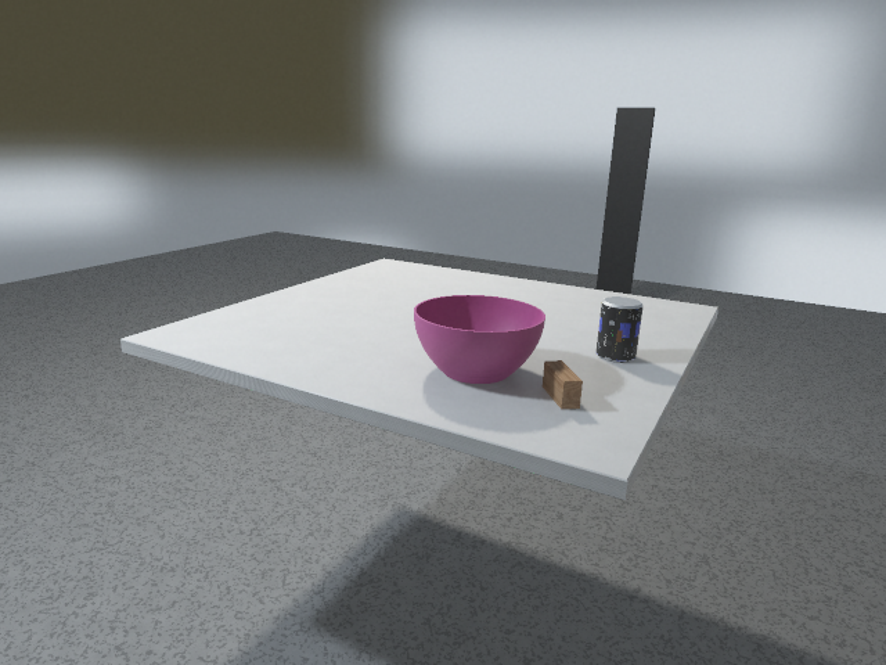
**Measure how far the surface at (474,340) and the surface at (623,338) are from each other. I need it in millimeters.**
342 millimeters.

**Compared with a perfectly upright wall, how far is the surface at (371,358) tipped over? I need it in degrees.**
90 deg.

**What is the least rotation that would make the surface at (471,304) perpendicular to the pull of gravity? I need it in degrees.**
83 deg.

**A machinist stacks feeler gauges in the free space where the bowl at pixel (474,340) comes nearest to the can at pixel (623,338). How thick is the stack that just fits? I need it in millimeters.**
143 millimeters.

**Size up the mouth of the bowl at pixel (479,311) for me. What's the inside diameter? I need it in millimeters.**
218 millimeters.

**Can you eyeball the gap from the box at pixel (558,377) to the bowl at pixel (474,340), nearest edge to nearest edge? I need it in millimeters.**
26 millimeters.

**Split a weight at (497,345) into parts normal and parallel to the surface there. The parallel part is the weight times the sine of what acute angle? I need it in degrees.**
79 deg.

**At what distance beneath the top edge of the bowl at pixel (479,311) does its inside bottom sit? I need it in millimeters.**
103 millimeters.

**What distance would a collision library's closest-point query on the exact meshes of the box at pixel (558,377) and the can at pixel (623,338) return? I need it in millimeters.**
173 millimeters.

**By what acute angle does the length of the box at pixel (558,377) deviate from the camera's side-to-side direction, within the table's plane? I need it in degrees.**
79 deg.

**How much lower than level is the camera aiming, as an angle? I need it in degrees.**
18 deg.

